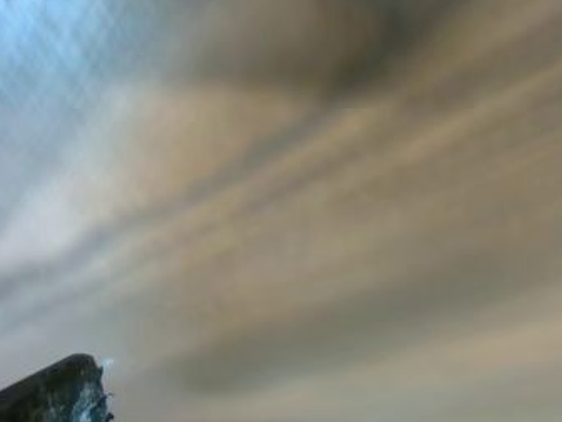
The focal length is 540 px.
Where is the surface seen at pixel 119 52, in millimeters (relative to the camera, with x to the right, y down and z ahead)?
(-38, -38, 137)

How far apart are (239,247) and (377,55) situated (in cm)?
12.1

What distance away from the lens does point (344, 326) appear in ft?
1.042

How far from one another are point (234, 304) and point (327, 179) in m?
0.132

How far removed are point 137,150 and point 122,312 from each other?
0.160m

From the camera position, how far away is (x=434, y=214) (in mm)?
198

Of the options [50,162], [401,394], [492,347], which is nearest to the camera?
[50,162]

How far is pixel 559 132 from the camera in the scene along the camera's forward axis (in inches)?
5.91

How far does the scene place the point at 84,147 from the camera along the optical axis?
174mm

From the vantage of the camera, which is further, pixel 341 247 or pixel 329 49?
pixel 341 247

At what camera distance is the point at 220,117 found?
156 mm

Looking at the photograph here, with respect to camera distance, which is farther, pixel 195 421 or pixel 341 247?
pixel 195 421

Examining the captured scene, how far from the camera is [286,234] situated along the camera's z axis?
0.716ft

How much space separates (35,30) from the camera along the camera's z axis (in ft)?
0.439

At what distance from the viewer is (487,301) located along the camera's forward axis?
0.900 feet

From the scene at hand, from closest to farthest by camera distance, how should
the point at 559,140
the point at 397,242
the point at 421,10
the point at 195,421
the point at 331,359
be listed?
the point at 421,10
the point at 559,140
the point at 397,242
the point at 331,359
the point at 195,421

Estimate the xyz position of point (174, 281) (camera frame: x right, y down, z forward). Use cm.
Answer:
(-4.9, 3.3, 26.6)

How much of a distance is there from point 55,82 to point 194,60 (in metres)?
0.038

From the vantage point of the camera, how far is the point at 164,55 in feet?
0.450

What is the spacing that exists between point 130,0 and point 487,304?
23.3 centimetres

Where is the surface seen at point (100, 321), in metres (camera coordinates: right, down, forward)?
(-0.099, 0.061, 0.324)

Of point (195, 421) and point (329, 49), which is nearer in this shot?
point (329, 49)

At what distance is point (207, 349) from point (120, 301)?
9.5 cm
